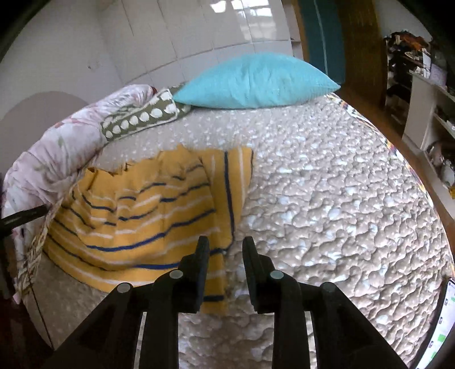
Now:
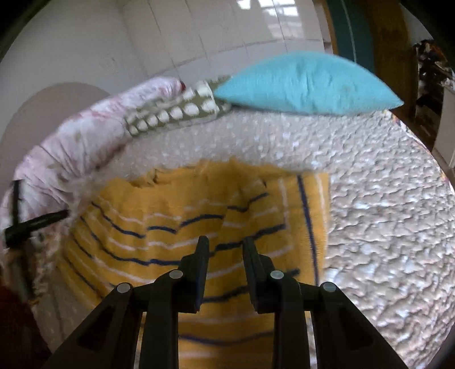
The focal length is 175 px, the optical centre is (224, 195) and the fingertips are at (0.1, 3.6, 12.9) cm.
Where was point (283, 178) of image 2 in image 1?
[214, 155]
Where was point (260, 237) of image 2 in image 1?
[189, 192]
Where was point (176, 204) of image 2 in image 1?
[137, 181]
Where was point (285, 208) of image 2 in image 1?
[212, 174]
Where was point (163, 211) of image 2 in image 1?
[127, 187]
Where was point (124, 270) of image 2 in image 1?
[99, 231]
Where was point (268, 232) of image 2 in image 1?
[196, 188]
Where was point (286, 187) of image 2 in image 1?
[215, 160]
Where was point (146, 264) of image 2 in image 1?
[115, 225]
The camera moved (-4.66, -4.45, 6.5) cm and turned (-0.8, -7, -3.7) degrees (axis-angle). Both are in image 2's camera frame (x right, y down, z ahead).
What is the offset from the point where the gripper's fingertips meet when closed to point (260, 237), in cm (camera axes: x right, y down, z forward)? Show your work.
Same point in image 1: (189, 192)
Lens distortion: small
Without the rotation = (189, 192) rotated by (0.8, 7, 3.7) degrees = (211, 188)
Disparity in x = 211 - 260 = -49 px
Pixels from centre = 211 - 224 = -13 px
Depth = (focal length * move right - pixels from centre * move ahead) / disparity = (175 * (-4.66) - (-13) * 6.5) / (-49) = (-815.5 - (-84.5)) / (-49) = -731 / (-49) = 14.9 cm
Right of the camera ≈ 3.2 cm
Down from the camera ≈ 3.7 cm
From the fingertips = (right, down, depth) - fingertips = (3.2, 3.7, 14.9) - (0.1, 3.6, 12.9) = (3.1, 0.1, 2.0) cm
Between the fingers? no
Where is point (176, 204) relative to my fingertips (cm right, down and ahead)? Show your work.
Same point in image 1: (137, 181)
Lens distortion: too large to triangulate
Depth by eye ≈ 20.2 cm
Right of the camera ≈ -5.7 cm
Down from the camera ≈ 1.1 cm
From the fingertips = (right, down, depth) - fingertips = (-5.7, 1.1, 20.2) - (0.1, 3.6, 12.9) = (-5.8, -2.5, 7.3) cm
Between the fingers? no
